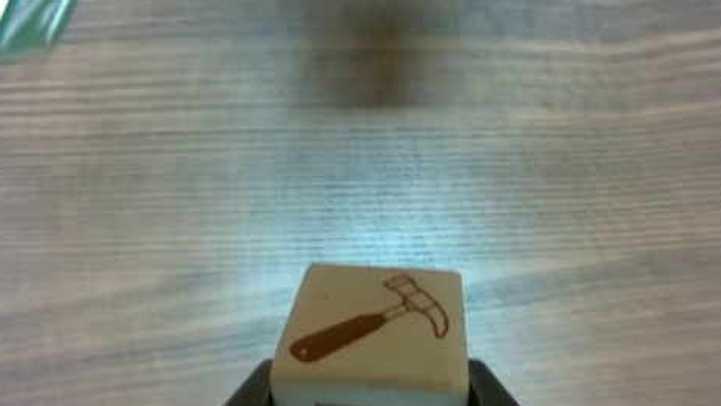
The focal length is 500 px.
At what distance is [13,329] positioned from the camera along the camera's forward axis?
0.196 m

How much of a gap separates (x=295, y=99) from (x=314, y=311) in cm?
8.1

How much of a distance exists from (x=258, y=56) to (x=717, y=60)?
5.29 inches

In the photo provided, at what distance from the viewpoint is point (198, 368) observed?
7.89 inches

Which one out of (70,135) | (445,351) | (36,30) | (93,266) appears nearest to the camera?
(445,351)

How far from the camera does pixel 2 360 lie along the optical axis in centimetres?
20.3

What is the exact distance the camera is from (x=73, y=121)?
0.159 m

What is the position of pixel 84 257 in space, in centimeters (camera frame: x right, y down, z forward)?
(-9.9, 1.9, 18.0)

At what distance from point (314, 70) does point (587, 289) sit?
122mm

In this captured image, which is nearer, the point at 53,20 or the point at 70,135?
the point at 53,20

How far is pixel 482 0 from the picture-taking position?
0.458 feet

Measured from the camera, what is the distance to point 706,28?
140 millimetres

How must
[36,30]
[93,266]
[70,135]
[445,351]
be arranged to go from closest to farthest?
[445,351], [36,30], [70,135], [93,266]

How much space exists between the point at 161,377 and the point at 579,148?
0.180 metres

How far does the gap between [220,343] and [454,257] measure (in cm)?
9.6

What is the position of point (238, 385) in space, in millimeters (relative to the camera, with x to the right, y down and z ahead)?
(-49, 74, 203)

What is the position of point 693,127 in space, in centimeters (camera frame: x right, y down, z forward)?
(10.3, -2.3, 15.2)

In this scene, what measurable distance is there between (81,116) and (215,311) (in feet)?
0.267

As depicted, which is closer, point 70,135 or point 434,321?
point 434,321

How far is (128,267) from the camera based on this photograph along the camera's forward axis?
0.182 m

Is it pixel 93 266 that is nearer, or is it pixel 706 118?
pixel 706 118

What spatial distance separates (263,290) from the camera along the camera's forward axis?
0.184 meters

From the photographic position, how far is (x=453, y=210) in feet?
0.549
